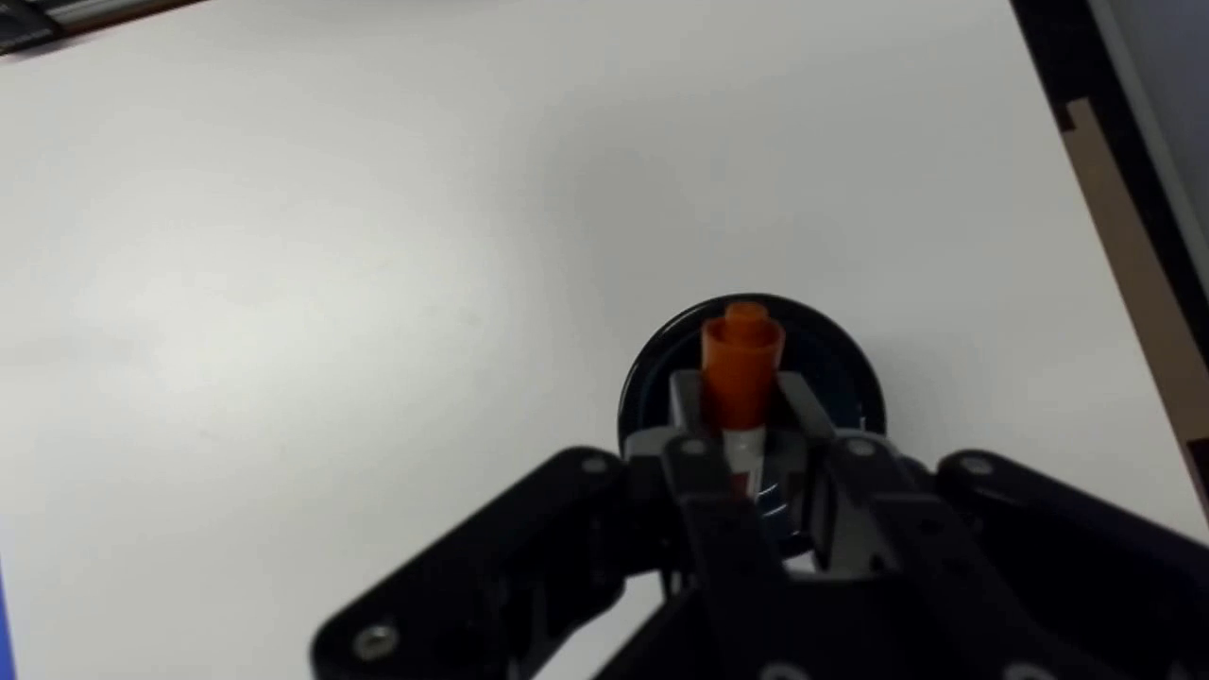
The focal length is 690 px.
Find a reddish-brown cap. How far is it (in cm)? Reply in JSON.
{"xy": [740, 336], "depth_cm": 16.1}
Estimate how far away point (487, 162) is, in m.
0.378
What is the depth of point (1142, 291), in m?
1.088
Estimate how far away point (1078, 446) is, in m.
0.347
